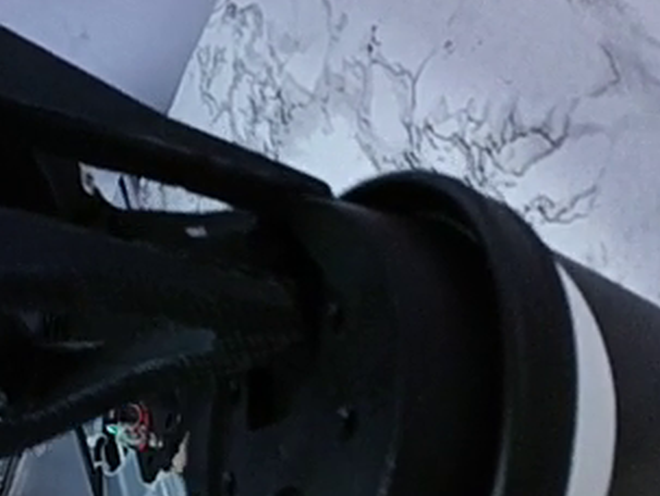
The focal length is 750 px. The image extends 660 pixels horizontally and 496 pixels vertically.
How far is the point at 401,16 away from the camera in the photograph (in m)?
0.34

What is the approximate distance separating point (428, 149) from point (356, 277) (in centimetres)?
20.6

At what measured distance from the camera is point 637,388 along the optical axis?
10.5 centimetres

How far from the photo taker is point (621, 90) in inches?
8.80

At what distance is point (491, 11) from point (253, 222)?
0.19 m

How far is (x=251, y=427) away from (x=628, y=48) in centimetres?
17.4

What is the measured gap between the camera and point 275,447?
0.12 m

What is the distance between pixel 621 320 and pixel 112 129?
3.54 inches

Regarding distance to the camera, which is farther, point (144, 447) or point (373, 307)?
point (144, 447)

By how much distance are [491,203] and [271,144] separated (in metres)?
0.33

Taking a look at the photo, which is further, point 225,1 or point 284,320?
point 225,1

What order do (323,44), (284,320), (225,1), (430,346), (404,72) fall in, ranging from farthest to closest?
1. (225,1)
2. (323,44)
3. (404,72)
4. (284,320)
5. (430,346)

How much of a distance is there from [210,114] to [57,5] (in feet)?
0.60

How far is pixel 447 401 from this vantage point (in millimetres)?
90

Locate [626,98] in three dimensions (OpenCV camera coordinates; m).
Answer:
(0.094, -0.045, 0.221)

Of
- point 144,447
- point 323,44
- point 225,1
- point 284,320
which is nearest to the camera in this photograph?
point 284,320

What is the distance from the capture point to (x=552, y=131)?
0.25 m

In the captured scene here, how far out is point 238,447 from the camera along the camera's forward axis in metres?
0.13

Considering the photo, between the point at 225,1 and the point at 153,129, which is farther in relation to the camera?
the point at 225,1

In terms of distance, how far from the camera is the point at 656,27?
21.5 centimetres

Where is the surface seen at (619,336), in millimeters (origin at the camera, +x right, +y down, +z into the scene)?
(44, 13, 108)

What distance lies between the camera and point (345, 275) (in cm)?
10.8

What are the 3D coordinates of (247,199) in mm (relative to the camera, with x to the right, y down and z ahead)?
(-14, -8, 129)
